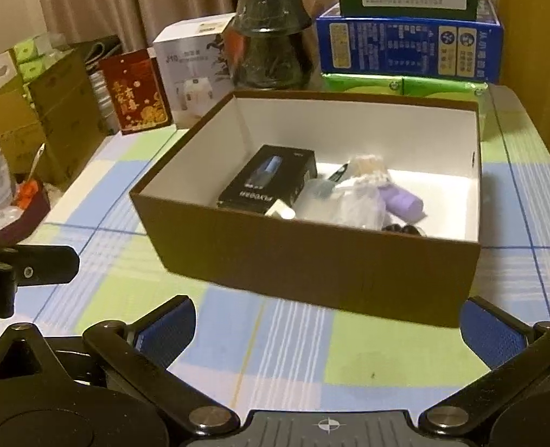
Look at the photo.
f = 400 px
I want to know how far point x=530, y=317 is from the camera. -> 33.7 cm, roughly.
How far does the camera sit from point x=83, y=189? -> The depth is 66.0 cm.
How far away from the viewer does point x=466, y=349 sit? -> Estimated at 33.3 cm.
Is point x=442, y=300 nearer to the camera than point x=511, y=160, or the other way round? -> Point x=442, y=300 is closer.
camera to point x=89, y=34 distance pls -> Close to 174.4 cm.
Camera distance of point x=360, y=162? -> About 51.9 cm from the camera.
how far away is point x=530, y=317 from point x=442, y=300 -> Around 10.8 cm.
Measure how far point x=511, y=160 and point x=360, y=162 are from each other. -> approx 23.7 cm
